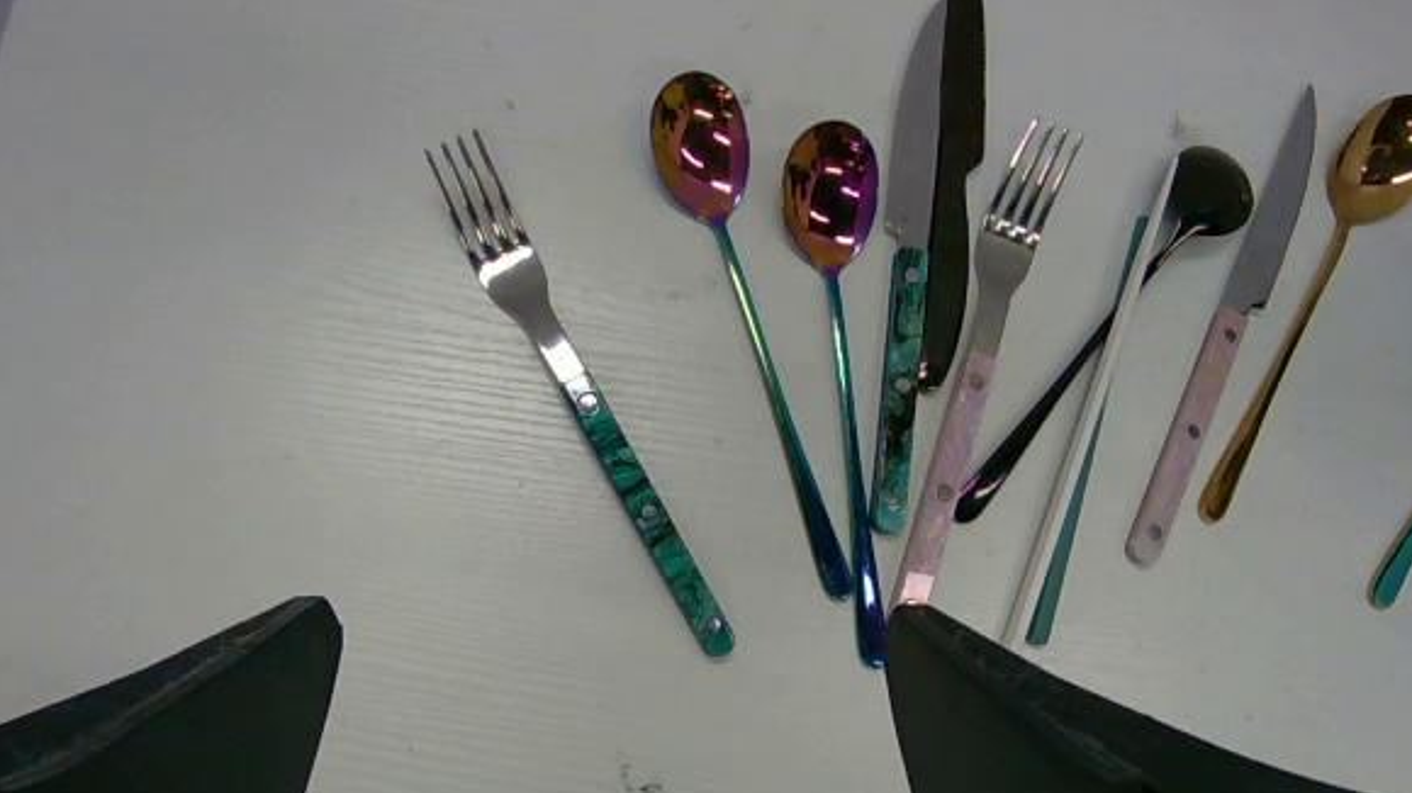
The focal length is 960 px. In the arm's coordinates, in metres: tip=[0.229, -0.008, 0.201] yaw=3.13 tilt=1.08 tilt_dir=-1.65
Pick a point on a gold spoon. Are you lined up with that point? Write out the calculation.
Gold spoon: at (1381, 169)
Going straight down, the gripper lands at: (566, 667)
Gap right in the image: about 0.333 m
Gap up in the image: about 0.206 m
Image right, in the arm's axes = (cos(yaw), sin(yaw)) = (cos(3.13), sin(3.13)) = (-1.000, 0.012)
Image up, in the arm's axes = (-sin(yaw), cos(yaw)) = (-0.012, -1.000)
Move = gap right * image right + gap up * image up = 0.333 * (-1.000, 0.012) + 0.206 * (-0.012, -1.000) = (-0.335, -0.202) m
New position = tip + move = (0.229, -0.008) + (-0.335, -0.202) = (-0.106, -0.210) m
Distance to move = sqrt((-0.335)^2 + (-0.202)^2) = 0.391 m
Lined up (within 0.02 m)? 0.391 >= 0.02, so no
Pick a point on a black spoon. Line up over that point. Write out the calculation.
Black spoon: at (1208, 195)
Going straight down, the gripper lands at: (566, 667)
Gap right in the image: about 0.258 m
Gap up in the image: about 0.192 m
Image right, in the arm's axes = (cos(yaw), sin(yaw)) = (cos(3.13), sin(3.13)) = (-1.000, 0.012)
Image up, in the arm's axes = (-sin(yaw), cos(yaw)) = (-0.012, -1.000)
Move = gap right * image right + gap up * image up = 0.258 * (-1.000, 0.012) + 0.192 * (-0.012, -1.000) = (-0.260, -0.189) m
New position = tip + move = (0.229, -0.008) + (-0.260, -0.189) = (-0.031, -0.197) m
Distance to move = sqrt((-0.260)^2 + (-0.189)^2) = 0.321 m
Lined up to begin with (within 0.02 m)? 0.321 >= 0.02, so no
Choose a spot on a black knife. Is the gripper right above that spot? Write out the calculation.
Black knife: at (960, 152)
Going straight down, the gripper lands at: (566, 667)
Gap right in the image: about 0.156 m
Gap up in the image: about 0.208 m
Image right, in the arm's axes = (cos(yaw), sin(yaw)) = (cos(3.13), sin(3.13)) = (-1.000, 0.012)
Image up, in the arm's axes = (-sin(yaw), cos(yaw)) = (-0.012, -1.000)
Move = gap right * image right + gap up * image up = 0.156 * (-1.000, 0.012) + 0.208 * (-0.012, -1.000) = (-0.158, -0.206) m
New position = tip + move = (0.229, -0.008) + (-0.158, -0.206) = (0.071, -0.214) m
Distance to move = sqrt((-0.158)^2 + (-0.206)^2) = 0.260 m
Lined up (within 0.02 m)? 0.260 >= 0.02, so no
